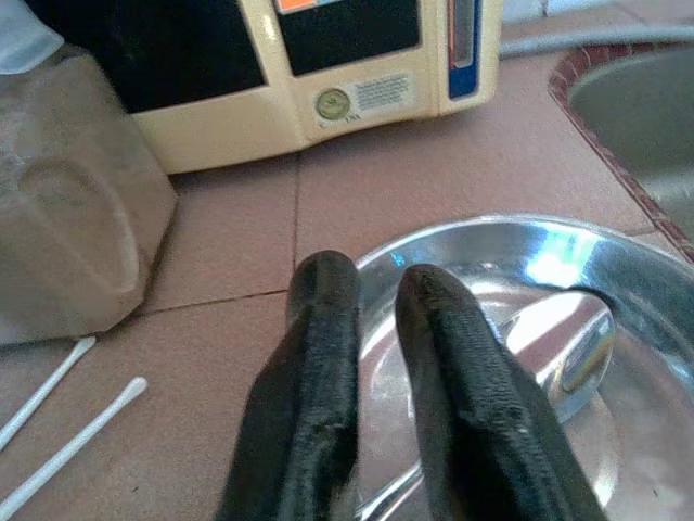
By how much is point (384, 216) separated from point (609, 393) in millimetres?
141

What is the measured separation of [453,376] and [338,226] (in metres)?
0.196

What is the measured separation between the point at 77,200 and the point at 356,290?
6.32 inches

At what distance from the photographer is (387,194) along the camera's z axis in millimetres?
265

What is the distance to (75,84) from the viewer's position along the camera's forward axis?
0.638 ft

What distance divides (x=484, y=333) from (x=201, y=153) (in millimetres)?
244

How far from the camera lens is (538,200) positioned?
24.1 centimetres

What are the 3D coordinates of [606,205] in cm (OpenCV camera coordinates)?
(13.9, -2.9, 23.0)

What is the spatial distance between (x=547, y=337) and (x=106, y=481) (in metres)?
0.186

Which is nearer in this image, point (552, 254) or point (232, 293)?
point (552, 254)

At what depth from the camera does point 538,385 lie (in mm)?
65

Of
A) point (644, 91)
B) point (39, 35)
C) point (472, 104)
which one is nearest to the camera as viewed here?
point (39, 35)

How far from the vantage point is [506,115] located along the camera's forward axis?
298mm

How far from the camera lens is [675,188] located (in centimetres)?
40.8

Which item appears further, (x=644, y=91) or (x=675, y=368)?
(x=644, y=91)

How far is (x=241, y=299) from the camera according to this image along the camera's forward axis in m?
0.232

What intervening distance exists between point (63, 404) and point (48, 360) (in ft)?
0.105

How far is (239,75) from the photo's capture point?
0.780ft

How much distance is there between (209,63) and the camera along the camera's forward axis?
232mm

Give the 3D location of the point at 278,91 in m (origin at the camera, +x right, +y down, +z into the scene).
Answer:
(-0.038, -0.096, 0.247)

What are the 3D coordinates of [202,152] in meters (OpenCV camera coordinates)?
(-0.089, -0.067, 0.272)

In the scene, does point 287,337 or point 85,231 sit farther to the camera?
point 85,231

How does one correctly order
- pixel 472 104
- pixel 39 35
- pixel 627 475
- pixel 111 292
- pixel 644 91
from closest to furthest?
pixel 627 475 → pixel 39 35 → pixel 111 292 → pixel 472 104 → pixel 644 91
